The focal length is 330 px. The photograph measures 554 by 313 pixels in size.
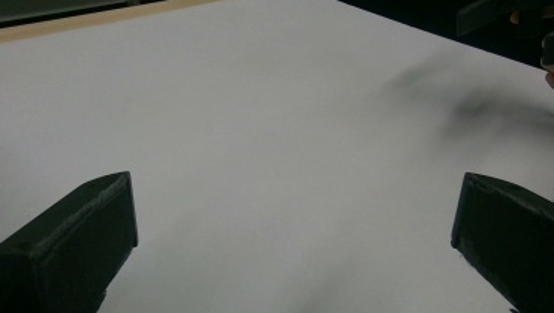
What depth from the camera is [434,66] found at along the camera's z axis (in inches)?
17.66

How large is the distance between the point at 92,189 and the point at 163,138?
0.204 metres

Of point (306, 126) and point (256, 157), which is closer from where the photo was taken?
point (256, 157)

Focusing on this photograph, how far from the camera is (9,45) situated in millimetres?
345

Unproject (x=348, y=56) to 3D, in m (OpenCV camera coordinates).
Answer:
(0.095, -0.135, 0.442)

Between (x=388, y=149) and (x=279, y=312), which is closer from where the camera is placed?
(x=279, y=312)

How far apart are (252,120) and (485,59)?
0.395m

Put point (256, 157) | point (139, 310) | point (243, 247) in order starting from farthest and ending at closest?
point (256, 157) > point (243, 247) > point (139, 310)

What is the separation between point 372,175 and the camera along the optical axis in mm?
270

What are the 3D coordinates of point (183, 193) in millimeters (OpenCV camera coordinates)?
(-67, 27, 228)

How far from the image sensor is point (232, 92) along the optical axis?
34.0cm

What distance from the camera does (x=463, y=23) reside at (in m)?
0.325

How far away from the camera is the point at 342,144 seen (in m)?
0.297

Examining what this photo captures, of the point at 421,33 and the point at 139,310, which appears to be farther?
the point at 421,33

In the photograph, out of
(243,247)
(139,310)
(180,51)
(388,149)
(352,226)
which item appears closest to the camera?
(139,310)

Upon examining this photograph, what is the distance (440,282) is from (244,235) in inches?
4.98

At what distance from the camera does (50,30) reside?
1.395 feet

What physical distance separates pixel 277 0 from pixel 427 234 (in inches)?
19.47

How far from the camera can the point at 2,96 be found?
0.920ft

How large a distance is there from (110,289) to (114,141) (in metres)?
0.130

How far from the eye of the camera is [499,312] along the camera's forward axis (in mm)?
195

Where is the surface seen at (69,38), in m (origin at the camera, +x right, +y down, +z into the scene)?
(-0.247, -0.141, 0.378)

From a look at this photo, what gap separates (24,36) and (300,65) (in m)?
0.354
